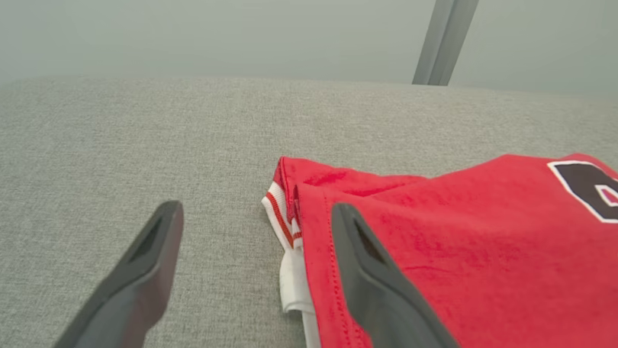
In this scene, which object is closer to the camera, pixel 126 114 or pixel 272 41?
pixel 126 114

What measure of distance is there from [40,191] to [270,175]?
155 mm

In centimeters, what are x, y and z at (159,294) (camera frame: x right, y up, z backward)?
(-3.2, -2.7, -7.7)

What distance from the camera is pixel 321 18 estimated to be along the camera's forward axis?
67.2cm

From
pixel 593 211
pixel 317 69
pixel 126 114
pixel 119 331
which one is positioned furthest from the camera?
pixel 317 69

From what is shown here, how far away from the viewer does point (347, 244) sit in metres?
0.093

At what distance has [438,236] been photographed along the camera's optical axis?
0.172 m

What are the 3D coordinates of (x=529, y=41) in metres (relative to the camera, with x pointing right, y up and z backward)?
(0.388, 0.234, -0.738)

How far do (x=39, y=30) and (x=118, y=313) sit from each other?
780 mm

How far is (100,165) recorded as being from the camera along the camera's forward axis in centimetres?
24.6

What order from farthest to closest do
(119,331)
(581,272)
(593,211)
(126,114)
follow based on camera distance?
(126,114) → (593,211) → (581,272) → (119,331)

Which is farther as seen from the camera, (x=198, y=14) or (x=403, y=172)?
(x=198, y=14)

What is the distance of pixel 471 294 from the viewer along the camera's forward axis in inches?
6.34

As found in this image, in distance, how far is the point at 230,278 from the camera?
0.612 feet

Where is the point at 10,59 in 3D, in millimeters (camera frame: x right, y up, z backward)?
(-577, 229, -644)

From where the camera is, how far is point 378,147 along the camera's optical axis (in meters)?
0.300

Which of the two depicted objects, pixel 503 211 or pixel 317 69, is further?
pixel 317 69

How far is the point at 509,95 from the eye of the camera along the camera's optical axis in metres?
0.444

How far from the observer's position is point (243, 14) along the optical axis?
65.1 centimetres

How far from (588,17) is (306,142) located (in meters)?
0.680

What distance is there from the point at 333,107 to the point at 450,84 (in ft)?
1.634

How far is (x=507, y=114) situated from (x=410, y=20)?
1.237 feet

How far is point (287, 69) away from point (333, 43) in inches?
3.66
